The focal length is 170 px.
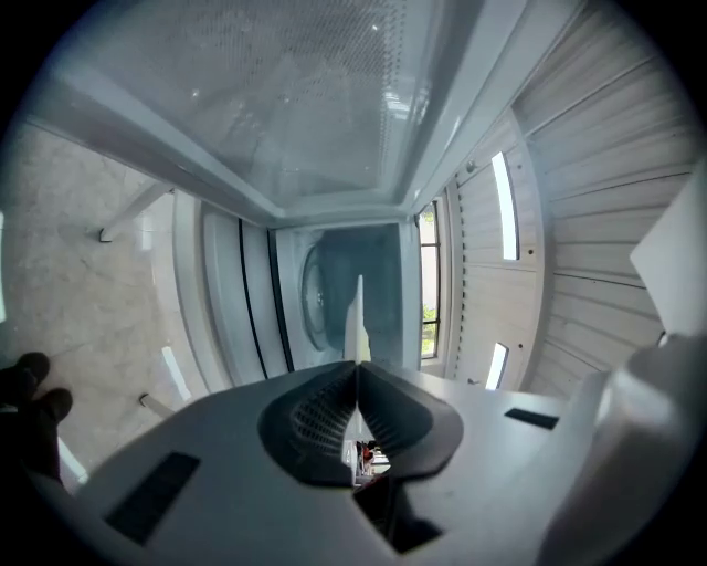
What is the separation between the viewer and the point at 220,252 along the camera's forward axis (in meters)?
0.162

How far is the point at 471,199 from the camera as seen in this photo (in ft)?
7.179

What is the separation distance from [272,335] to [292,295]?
2.86 inches

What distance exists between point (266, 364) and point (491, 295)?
2.722m

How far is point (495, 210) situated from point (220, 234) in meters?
2.683

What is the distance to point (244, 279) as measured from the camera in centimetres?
19.8

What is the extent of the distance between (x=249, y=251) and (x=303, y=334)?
0.494ft

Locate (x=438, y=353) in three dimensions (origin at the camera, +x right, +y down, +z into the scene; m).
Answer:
(1.773, 1.537, 3.160)

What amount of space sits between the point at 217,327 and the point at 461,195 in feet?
11.215

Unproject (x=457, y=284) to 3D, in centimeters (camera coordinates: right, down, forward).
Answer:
(185.8, 6.9, 271.5)

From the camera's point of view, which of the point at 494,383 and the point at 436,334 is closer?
the point at 494,383

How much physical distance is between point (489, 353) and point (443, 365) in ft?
4.263

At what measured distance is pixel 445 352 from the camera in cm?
298.5

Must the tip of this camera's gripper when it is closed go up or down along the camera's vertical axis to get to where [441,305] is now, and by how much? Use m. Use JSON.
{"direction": "down", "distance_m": 0.437}

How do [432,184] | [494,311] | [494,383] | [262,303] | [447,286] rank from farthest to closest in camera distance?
[447,286] > [494,311] > [494,383] > [262,303] > [432,184]

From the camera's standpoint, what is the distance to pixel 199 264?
0.153m

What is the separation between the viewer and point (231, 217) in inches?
6.86

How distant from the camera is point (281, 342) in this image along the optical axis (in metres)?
0.260

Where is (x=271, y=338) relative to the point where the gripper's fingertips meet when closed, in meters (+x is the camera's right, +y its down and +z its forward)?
(-0.138, 0.038, 0.128)

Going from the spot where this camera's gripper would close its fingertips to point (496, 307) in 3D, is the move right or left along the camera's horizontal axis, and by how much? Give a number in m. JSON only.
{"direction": "right", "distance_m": 1.936}

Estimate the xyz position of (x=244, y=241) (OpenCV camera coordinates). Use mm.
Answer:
(-147, -53, 198)

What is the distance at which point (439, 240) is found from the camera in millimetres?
2924

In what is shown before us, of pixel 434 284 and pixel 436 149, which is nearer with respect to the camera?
pixel 436 149

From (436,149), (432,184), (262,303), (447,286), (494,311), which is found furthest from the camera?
(447,286)

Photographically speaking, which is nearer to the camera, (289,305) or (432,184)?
(432,184)

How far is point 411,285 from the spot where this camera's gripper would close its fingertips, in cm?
15.8

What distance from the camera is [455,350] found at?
286.0cm
